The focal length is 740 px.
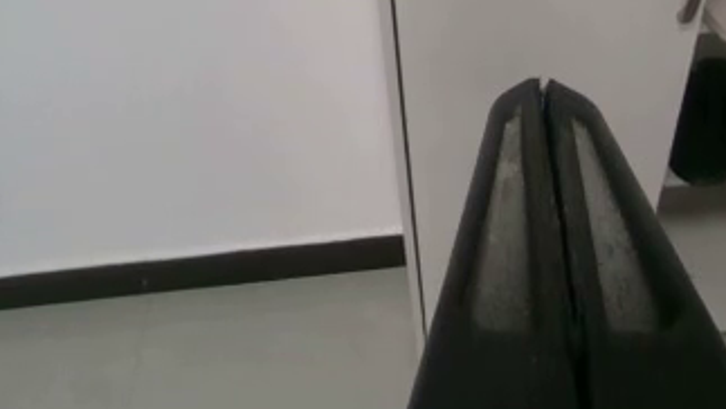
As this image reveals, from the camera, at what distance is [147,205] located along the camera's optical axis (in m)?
1.139

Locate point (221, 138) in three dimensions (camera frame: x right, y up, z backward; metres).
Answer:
(-0.188, 0.093, -1.044)

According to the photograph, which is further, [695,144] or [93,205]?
[93,205]

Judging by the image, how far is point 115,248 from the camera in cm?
120.3

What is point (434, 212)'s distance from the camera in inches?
28.19

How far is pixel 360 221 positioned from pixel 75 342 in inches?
18.70

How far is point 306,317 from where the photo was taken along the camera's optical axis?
47.46 inches

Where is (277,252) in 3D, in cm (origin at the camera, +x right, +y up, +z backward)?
(-12.8, -7.4, -121.1)

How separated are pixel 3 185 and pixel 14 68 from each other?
21.2 centimetres

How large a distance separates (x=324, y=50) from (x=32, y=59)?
34.9 cm

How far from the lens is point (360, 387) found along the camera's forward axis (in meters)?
1.128

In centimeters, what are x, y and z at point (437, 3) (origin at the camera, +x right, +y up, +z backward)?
(5.7, 15.2, -54.0)

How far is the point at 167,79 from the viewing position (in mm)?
972

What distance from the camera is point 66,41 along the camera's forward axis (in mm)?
928

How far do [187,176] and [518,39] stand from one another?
25.47 inches

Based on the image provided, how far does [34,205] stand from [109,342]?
244mm

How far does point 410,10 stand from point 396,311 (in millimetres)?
719

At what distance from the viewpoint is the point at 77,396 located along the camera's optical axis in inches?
46.40

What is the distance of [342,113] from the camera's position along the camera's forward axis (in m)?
1.017
